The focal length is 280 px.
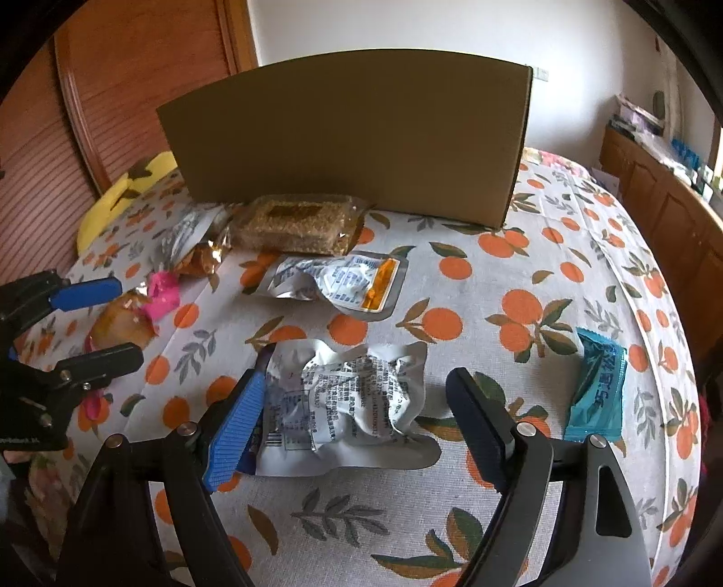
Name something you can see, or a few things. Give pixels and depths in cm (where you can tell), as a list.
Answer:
- orange-print tablecloth (568, 505)
- orange strip (382, 284): 14.4 cm
- clear-wrapped sesame bar (294, 224)
- teal packet (597, 389)
- crumpled silver packet (348, 402): 10.0 cm
- cardboard box (353, 140): 16.5 cm

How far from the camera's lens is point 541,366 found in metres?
0.116

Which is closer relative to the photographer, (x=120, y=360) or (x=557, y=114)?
(x=120, y=360)

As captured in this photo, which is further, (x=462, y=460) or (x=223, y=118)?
(x=223, y=118)

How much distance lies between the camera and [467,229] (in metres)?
0.187

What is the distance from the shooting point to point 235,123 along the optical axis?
17.1 centimetres

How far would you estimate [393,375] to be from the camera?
0.106 meters

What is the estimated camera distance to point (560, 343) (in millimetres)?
122

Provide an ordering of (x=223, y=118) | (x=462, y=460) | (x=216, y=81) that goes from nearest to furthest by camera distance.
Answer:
1. (x=462, y=460)
2. (x=216, y=81)
3. (x=223, y=118)

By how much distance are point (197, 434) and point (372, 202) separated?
0.188 meters

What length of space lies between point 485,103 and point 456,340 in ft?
0.448

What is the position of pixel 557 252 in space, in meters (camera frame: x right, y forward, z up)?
(0.152, 0.165, 0.034)

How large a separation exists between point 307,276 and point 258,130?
0.427 feet

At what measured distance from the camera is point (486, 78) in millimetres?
105

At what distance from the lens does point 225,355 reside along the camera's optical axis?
138 mm

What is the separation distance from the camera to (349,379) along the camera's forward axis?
0.107 metres

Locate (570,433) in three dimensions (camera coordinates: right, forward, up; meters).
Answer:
(0.102, 0.089, -0.064)

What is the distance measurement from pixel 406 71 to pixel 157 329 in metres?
0.223
